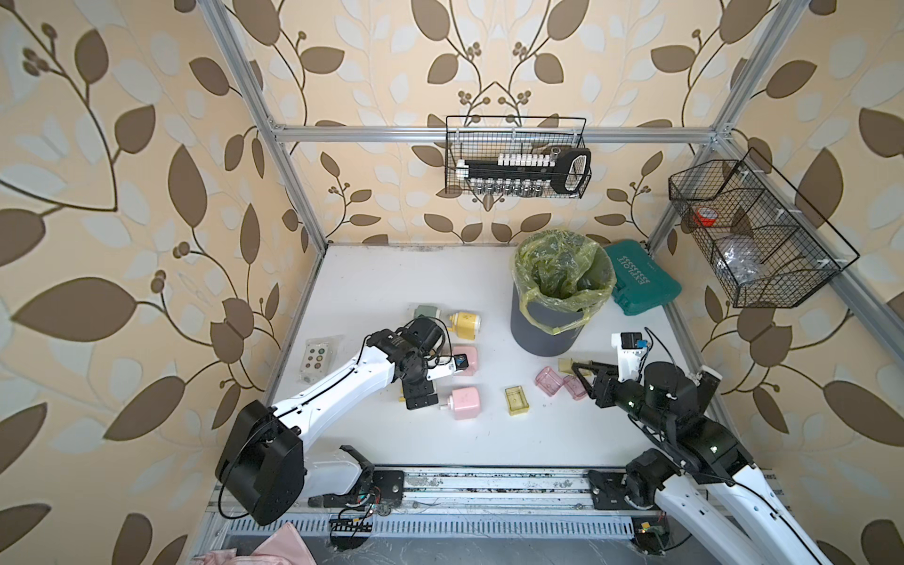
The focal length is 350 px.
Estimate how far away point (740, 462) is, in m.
0.493
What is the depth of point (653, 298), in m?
1.044
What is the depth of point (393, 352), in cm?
57.8
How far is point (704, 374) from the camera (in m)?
0.908
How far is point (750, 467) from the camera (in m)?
0.491
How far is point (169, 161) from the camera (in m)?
0.643
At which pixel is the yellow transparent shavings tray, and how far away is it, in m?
(518, 404), 0.875 m
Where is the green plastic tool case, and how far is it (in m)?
(643, 283), 1.056 m
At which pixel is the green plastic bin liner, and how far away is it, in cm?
(560, 277), 90.5 cm
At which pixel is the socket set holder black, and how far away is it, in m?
(564, 171), 0.848 m
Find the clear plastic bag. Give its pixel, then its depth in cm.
(740, 257), 73.7 cm
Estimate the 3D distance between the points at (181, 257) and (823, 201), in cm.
123.9
